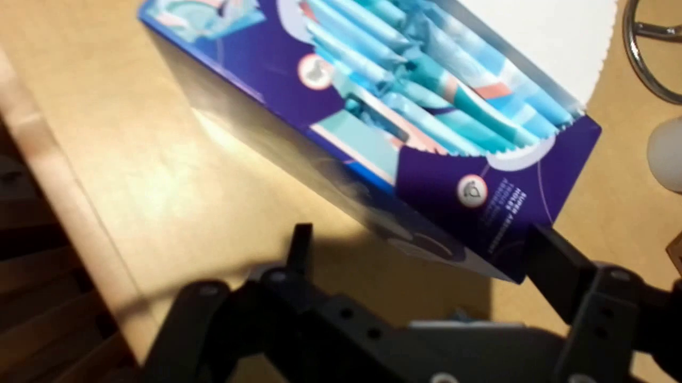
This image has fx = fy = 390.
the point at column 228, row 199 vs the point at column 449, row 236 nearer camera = point at column 449, row 236
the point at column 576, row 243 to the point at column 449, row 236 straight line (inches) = 11
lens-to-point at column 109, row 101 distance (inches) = 11
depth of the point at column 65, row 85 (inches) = 10
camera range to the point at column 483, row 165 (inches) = 6
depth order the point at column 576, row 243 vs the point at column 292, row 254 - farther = point at column 576, row 243
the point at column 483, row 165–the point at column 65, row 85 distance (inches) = 11
